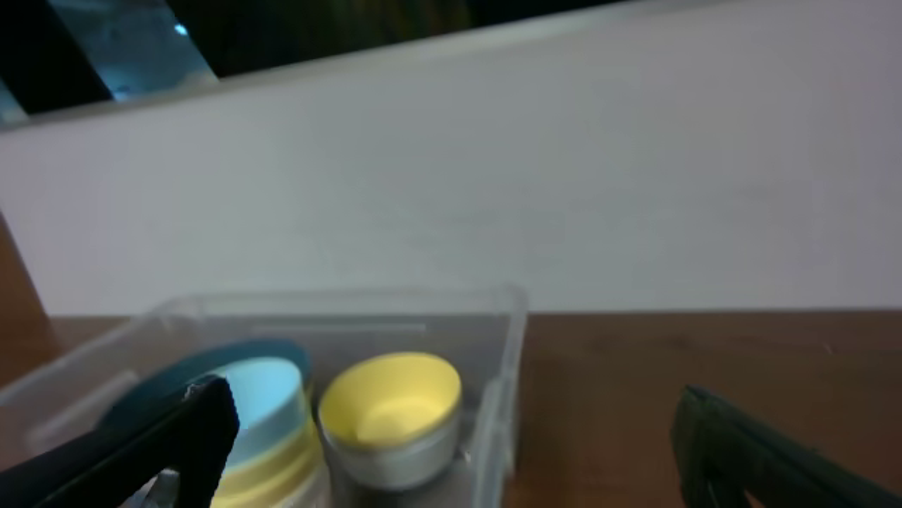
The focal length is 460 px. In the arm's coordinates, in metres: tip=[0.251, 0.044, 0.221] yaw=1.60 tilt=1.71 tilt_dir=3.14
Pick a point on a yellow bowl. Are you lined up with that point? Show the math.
Yellow bowl: at (391, 402)
Where the gripper would land if lowered vertically: below the picture
Error right in the picture ~ -0.091 m
Error up in the picture ~ 0.294 m
Picture right, in the arm's axes = (cos(yaw), sin(yaw)) = (cos(1.60), sin(1.60)) = (-0.029, 1.000)
Picture up, in the arm's axes = (-sin(yaw), cos(yaw)) = (-1.000, -0.029)
Move = error right * picture right + error up * picture up = -0.091 * (-0.029, 1.000) + 0.294 * (-1.000, -0.029) = (-0.291, -0.100) m
Target = tip + move = (0.251, 0.044) + (-0.291, -0.100) = (-0.040, -0.056) m
Distance to move = sqrt((-0.291)**2 + (-0.100)**2) = 0.308 m
Lined up (within 0.02 m)? 0.308 >= 0.02, so no
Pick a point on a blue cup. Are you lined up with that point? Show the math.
Blue cup: at (261, 395)
Where the gripper would land if lowered vertically: below the picture
Error right in the picture ~ -0.127 m
Error up in the picture ~ 0.151 m
Picture right, in the arm's axes = (cos(yaw), sin(yaw)) = (cos(1.60), sin(1.60)) = (-0.029, 1.000)
Picture up, in the arm's axes = (-sin(yaw), cos(yaw)) = (-1.000, -0.029)
Move = error right * picture right + error up * picture up = -0.127 * (-0.029, 1.000) + 0.151 * (-1.000, -0.029) = (-0.147, -0.131) m
Target = tip + move = (0.251, 0.044) + (-0.147, -0.131) = (0.104, -0.087) m
Distance to move = sqrt((-0.147)**2 + (-0.131)**2) = 0.197 m
Lined up (within 0.02 m)? 0.197 >= 0.02, so no
